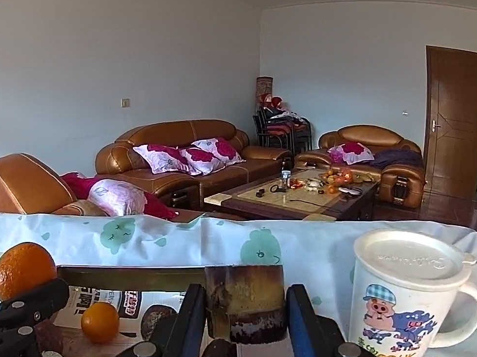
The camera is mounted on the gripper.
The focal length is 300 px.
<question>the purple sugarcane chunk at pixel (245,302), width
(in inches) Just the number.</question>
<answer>1.1</answer>
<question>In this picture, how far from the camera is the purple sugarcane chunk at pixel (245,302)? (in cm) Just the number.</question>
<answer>10.6</answer>
